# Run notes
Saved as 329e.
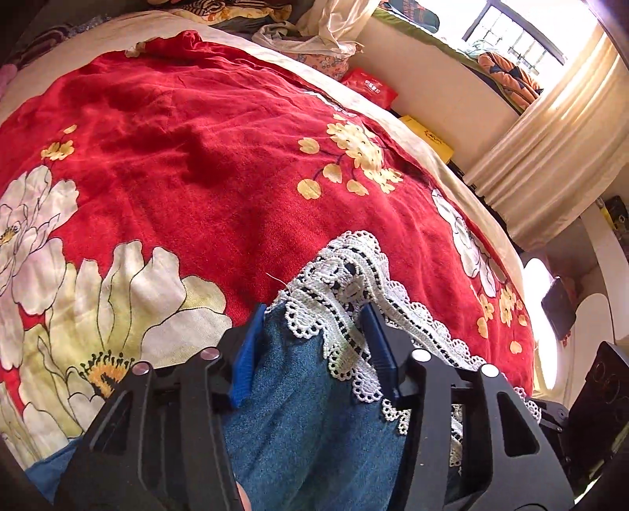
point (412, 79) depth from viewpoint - 1070 millimetres
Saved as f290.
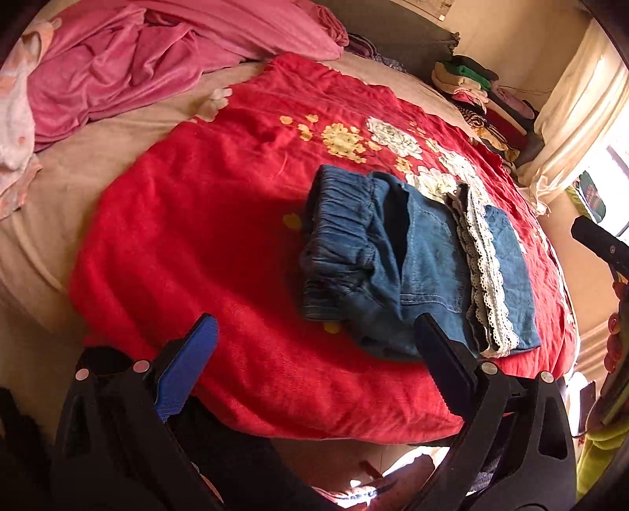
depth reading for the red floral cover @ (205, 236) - 164 millimetres
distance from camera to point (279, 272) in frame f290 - 170 millimetres
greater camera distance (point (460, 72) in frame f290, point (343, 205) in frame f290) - point (460, 72) in frame f290
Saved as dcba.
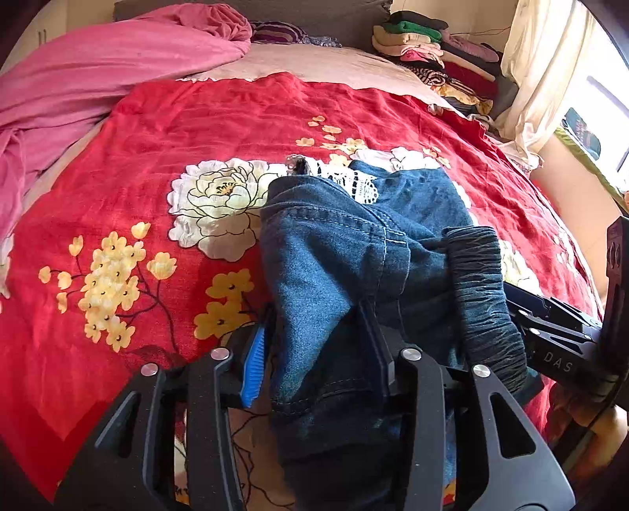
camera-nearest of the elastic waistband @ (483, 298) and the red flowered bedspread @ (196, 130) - the elastic waistband
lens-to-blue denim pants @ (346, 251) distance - 110 millimetres
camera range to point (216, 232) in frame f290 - 168 millimetres
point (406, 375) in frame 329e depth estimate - 68 millimetres
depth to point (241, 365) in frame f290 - 127 millimetres
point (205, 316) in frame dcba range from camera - 123 millimetres
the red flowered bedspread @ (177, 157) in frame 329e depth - 144 millimetres
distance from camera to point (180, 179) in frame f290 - 182 millimetres
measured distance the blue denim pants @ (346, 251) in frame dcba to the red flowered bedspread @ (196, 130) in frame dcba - 269 millimetres
